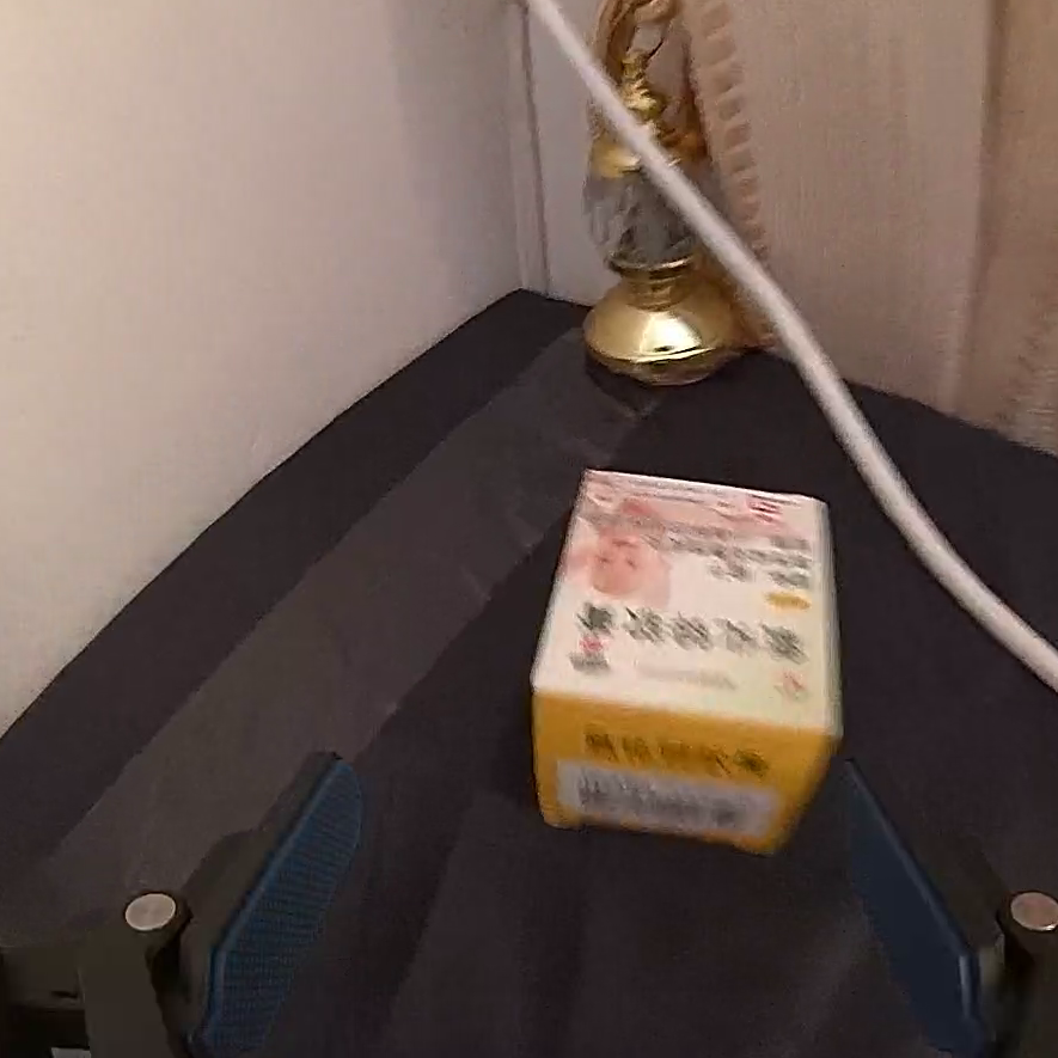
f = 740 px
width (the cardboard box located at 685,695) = 4.4 centimeters
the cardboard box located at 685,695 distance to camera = 10.1 centimeters
